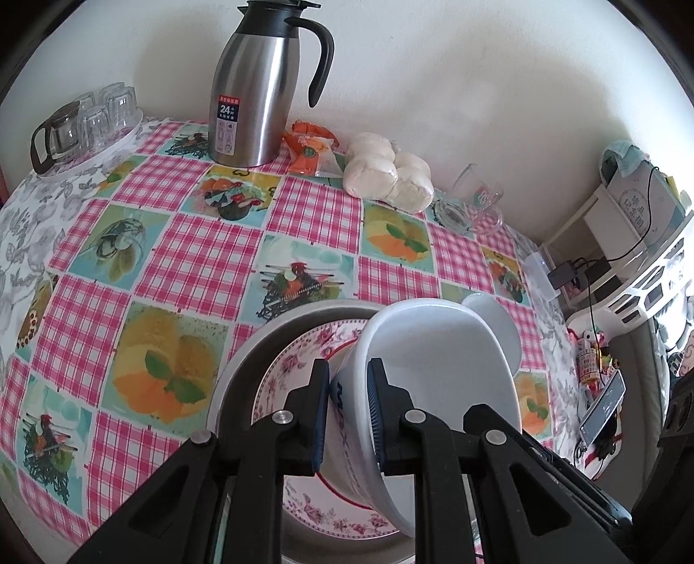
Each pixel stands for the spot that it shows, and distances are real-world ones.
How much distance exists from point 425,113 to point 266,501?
587 millimetres

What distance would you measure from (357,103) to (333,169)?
0.18 metres

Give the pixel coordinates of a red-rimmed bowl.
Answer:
(343, 486)

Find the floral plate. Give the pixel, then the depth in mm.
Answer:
(299, 365), 207 mm

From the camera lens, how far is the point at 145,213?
10.47 inches

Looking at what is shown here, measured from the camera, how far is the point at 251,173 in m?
0.36

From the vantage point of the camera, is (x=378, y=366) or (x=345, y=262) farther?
(x=345, y=262)

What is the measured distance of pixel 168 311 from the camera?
0.23m

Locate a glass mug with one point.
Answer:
[476,204]

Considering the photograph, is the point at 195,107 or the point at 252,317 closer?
the point at 252,317

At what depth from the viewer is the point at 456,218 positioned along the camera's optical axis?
1.441ft

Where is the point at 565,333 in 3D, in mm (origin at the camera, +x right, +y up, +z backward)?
(509, -81, -458)

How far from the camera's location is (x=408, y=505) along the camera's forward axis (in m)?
0.10

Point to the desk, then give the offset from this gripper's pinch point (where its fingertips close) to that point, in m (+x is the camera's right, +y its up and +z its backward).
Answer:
[187, 256], offset (-0.181, 0.083, -0.133)

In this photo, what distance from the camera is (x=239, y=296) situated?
10.38 inches

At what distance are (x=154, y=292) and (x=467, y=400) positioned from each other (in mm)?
300

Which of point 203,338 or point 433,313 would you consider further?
point 203,338

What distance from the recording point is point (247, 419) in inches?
6.36

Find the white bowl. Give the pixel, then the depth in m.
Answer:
(437,369), 0.154 m

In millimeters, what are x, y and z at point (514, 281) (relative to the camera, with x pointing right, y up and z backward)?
(338, 34, -458)

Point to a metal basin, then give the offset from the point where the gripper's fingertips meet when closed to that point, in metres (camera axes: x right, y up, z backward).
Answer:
(243, 360), offset (-0.072, -0.009, -0.044)

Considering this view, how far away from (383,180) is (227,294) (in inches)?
10.85

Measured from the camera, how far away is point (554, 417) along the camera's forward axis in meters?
0.33
